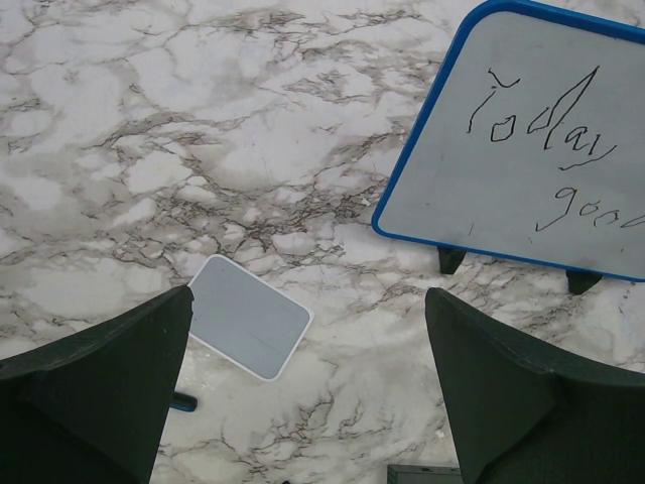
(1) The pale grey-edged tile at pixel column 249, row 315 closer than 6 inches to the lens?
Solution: no
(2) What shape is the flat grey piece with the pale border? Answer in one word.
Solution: Rectangle
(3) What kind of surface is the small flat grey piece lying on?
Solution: It is lying on a white surface with grey, marble-like veins.
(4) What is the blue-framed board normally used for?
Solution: It is normally used for writing or drawing notes that can be wiped off.
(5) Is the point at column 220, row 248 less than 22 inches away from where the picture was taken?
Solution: yes
